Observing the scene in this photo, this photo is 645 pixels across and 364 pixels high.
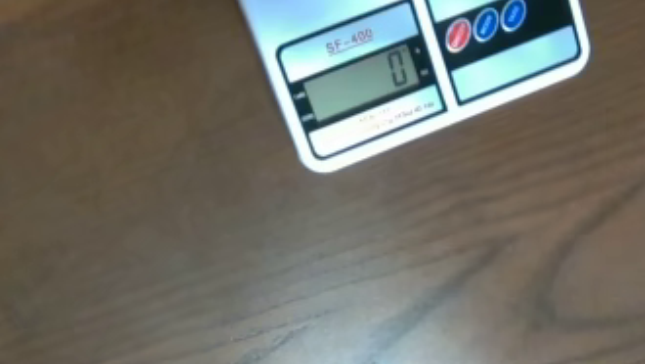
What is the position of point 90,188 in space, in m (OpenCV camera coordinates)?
(-0.109, 0.003, 0.301)

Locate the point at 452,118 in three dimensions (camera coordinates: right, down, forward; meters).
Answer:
(0.062, -0.030, 0.303)

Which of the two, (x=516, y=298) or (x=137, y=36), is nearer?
(x=137, y=36)

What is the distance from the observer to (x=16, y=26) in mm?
295

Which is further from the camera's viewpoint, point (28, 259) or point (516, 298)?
point (516, 298)

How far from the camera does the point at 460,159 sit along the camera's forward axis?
318 mm

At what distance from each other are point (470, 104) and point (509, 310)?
108mm

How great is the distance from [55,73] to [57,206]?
0.202 ft

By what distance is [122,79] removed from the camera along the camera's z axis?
30.0 centimetres

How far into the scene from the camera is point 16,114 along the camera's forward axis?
296mm

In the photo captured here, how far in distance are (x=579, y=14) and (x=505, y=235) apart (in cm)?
11.3

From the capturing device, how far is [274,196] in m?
0.310

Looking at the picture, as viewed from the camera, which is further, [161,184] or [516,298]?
[516,298]

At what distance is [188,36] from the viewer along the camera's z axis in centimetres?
30.3

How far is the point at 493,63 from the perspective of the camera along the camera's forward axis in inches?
11.89

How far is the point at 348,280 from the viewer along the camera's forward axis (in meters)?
0.315

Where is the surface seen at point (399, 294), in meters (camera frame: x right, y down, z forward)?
(0.039, 0.057, 0.318)

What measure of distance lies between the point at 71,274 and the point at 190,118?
9.3cm

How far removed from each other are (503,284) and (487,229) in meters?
0.030

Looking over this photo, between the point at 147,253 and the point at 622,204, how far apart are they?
0.796 feet

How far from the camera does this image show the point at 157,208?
304 mm
